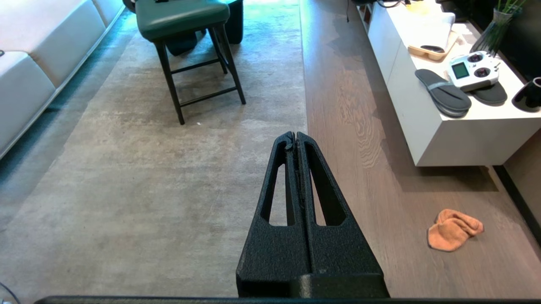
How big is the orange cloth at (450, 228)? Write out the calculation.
Real span ≈ 21.1 cm
Opposite edges: (428, 244), (469, 216)
Span in the image = sqrt((469 - 428)^2 + (244 - 216)^2) = 50 px
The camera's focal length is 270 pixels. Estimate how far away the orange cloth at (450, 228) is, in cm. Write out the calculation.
Distance = focal length * real span / span in the image = 270 * 21.1 / 50 = 113.9 cm
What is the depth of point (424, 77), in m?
1.115
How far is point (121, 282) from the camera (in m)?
1.115
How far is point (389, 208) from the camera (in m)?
1.229
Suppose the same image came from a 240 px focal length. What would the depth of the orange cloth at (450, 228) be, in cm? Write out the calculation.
Distance = focal length * real span / span in the image = 240 * 21.1 / 50 = 101.3 cm
